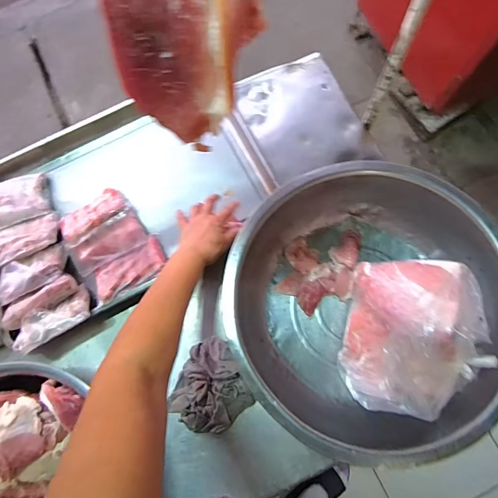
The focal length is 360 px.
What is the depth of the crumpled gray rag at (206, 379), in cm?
63.3
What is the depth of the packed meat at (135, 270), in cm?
68.4
